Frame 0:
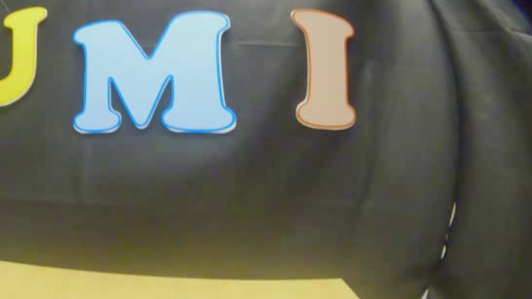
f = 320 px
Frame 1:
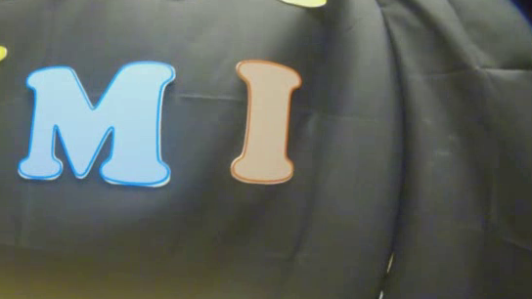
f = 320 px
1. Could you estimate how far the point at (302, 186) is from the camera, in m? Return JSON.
{"answer_m": 0.722}
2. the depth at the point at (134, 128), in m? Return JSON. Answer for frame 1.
{"answer_m": 0.622}
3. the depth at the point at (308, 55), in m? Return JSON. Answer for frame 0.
{"answer_m": 0.677}
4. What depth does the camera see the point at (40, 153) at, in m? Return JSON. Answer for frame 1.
{"answer_m": 0.559}
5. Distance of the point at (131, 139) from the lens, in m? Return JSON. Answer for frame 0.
{"answer_m": 0.614}
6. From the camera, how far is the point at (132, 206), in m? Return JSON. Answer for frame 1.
{"answer_m": 0.596}
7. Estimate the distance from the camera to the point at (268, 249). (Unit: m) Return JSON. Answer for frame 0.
{"answer_m": 0.667}
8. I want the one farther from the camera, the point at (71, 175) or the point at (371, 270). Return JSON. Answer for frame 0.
{"answer": "point at (371, 270)"}
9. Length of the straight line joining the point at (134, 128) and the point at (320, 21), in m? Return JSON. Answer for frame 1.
{"answer_m": 0.612}
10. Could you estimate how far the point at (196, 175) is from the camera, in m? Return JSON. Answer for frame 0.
{"answer_m": 0.633}
